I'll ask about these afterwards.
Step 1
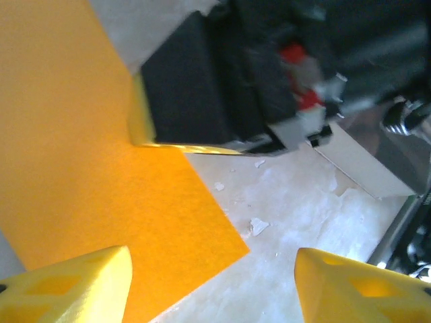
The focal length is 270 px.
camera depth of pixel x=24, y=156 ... 13.8 cm
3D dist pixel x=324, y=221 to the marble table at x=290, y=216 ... 3.9 cm
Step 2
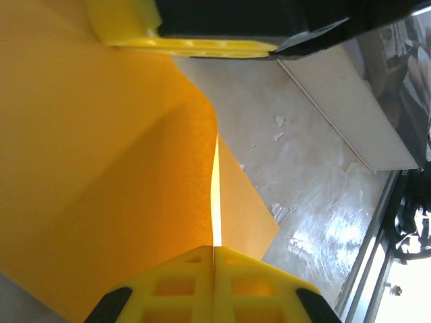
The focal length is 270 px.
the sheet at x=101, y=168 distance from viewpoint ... 9.8 cm
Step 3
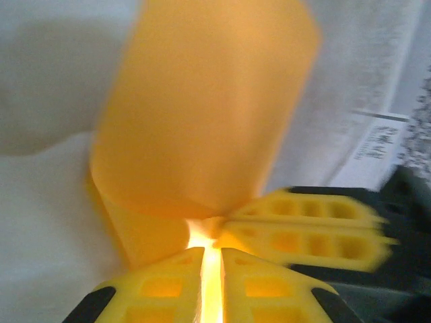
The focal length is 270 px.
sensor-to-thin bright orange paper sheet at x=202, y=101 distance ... 9.0 cm
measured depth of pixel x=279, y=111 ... 13.6 cm
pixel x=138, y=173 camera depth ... 7.7 cm
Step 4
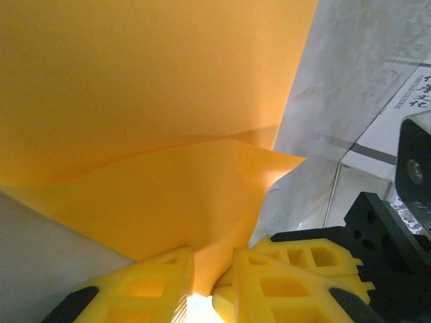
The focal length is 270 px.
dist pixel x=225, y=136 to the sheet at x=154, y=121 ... 2.9 cm
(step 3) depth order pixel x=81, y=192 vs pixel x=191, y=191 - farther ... pixel x=191, y=191
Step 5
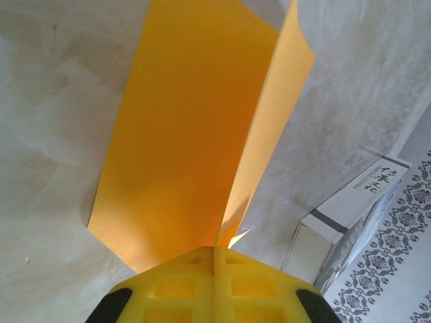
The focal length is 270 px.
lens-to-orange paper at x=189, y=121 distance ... 10.6 cm
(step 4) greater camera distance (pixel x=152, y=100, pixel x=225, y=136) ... pixel x=225, y=136
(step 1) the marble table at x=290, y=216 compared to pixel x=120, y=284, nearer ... pixel x=120, y=284
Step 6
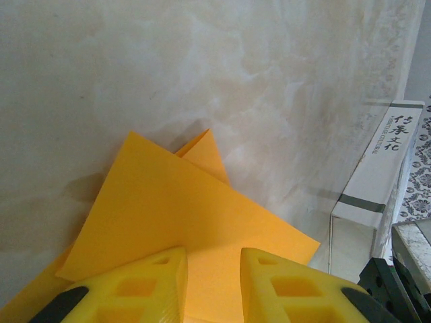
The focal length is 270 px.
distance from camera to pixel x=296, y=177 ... 16.9 cm
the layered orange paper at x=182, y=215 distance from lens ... 8.7 cm
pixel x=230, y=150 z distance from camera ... 10.8 cm
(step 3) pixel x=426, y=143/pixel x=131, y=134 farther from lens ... pixel x=426, y=143
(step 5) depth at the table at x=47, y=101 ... 7.3 cm
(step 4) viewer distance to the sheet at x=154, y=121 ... 6.4 cm
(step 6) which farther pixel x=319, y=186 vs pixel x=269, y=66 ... pixel x=319, y=186
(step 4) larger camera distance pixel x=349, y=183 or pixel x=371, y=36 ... pixel x=349, y=183
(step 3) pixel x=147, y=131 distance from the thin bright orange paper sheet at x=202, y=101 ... 2.4 cm
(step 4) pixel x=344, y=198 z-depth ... 22.7 cm
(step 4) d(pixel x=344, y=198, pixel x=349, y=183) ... 1.8 cm
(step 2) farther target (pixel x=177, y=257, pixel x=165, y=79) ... pixel x=165, y=79
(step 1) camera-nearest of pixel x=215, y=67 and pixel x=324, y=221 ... pixel x=215, y=67
